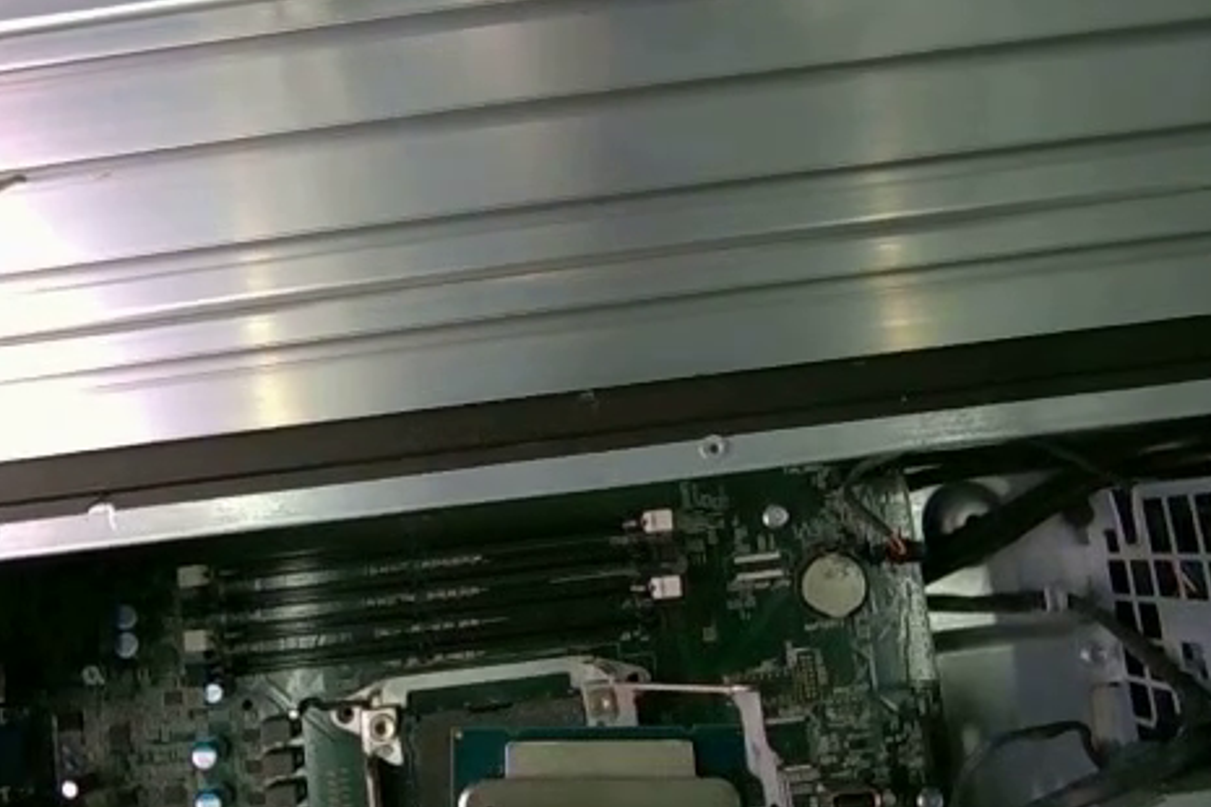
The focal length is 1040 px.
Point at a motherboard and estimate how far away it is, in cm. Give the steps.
Location: (292, 693)
Endpoints: (28, 742), (938, 695)
Apparent size = √((938 − 28)² + (742 − 695)²) = 911 px
True size ≈ 29.4 cm
Distance = focal length × true size / apparent size = 1040 × 29.4 / 911 = 33.6 cm
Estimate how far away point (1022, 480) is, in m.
0.35
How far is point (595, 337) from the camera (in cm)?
37.5
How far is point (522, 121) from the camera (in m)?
0.38
